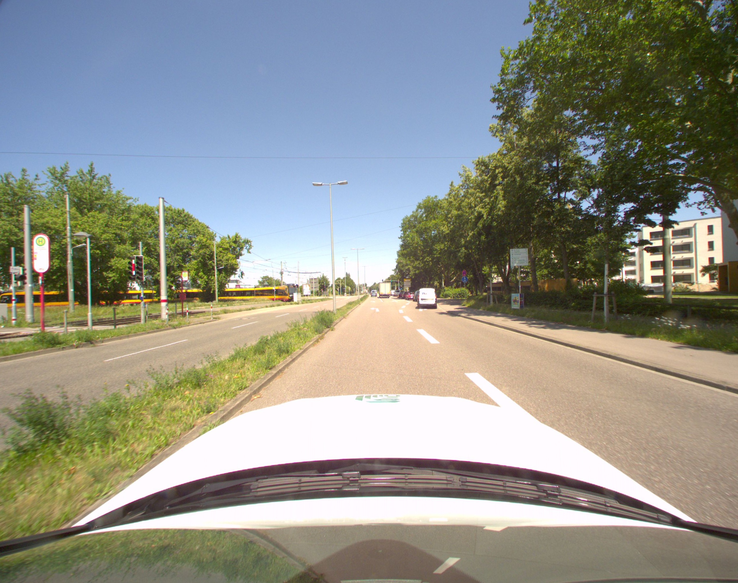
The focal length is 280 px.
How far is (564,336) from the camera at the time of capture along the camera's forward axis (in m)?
8.47

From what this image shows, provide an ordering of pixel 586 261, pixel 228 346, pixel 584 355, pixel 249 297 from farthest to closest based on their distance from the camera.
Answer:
1. pixel 249 297
2. pixel 586 261
3. pixel 228 346
4. pixel 584 355

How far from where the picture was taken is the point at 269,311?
88.8ft

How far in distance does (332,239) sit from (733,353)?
1691 centimetres

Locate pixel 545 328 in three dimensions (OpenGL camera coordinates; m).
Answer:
(6.24, -1.40, -10.03)

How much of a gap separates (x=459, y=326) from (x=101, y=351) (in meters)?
12.9

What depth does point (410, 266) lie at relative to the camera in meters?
75.4

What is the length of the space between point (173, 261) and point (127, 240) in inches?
286

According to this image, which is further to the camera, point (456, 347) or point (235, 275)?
point (235, 275)

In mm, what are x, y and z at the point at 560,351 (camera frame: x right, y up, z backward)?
(4646, -1518, -6892)

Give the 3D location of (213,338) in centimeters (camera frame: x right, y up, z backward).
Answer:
(-613, -184, -1055)

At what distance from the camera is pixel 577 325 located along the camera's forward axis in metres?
10.5

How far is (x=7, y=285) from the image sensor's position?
39.8 m

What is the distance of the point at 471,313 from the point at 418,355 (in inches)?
461

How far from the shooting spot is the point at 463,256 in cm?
3363

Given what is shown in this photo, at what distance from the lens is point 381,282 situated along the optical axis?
65.7 m

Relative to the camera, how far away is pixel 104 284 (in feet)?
126

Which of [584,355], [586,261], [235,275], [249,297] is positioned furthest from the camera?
[249,297]

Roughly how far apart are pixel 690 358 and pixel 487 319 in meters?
8.12

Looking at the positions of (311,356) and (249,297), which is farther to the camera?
(249,297)

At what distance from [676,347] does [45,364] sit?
15.8 m

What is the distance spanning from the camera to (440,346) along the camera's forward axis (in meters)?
7.78

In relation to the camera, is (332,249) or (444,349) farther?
(332,249)
